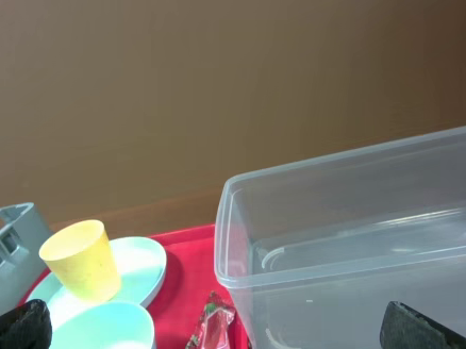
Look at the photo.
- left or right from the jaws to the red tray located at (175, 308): left
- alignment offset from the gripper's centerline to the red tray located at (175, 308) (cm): 4.6 left, 20.2 down
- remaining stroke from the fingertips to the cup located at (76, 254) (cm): 23.2
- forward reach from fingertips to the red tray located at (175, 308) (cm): 21.8
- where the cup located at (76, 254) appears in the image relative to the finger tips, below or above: above
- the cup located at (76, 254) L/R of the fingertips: left
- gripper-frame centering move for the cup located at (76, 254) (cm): 15.0 left, 14.3 down
